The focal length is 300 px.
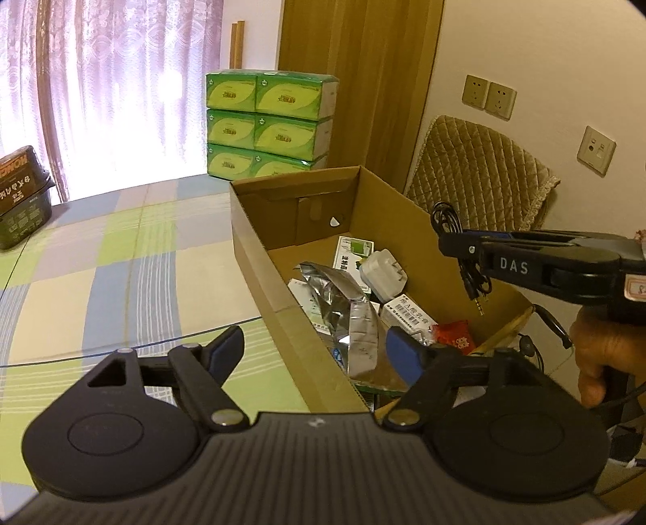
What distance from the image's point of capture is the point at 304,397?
0.282m

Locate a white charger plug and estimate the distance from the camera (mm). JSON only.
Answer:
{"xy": [382, 272], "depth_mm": 380}

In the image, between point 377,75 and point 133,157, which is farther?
point 133,157

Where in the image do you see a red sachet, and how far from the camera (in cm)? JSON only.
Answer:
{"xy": [456, 335], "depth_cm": 30.5}

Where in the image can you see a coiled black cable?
(468, 258)

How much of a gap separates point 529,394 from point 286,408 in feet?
0.874

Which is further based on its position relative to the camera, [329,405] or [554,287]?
[329,405]

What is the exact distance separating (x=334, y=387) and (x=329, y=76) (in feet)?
1.695

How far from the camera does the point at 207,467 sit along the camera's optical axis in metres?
0.044

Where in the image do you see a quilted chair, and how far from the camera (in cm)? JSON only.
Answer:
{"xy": [481, 173], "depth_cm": 66.9}

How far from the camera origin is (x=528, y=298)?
2.162 ft

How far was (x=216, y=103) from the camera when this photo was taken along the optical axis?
1.803 feet

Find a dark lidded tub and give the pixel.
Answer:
(20, 193)

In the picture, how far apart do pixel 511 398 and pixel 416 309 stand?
0.320 meters

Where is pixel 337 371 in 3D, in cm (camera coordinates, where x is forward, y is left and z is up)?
(18.4, -1.3, -7.2)

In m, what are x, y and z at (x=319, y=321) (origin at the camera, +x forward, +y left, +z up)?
(0.339, -0.003, -0.072)

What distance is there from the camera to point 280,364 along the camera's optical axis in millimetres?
322

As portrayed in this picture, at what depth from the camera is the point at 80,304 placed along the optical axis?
334 mm

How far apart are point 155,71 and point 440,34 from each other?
3.903 ft

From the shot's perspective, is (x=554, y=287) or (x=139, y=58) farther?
(x=139, y=58)

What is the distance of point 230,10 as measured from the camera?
85.9 cm

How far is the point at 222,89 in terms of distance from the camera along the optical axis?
1.728ft

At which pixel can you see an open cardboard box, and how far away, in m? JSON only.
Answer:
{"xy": [258, 250], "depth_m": 0.293}
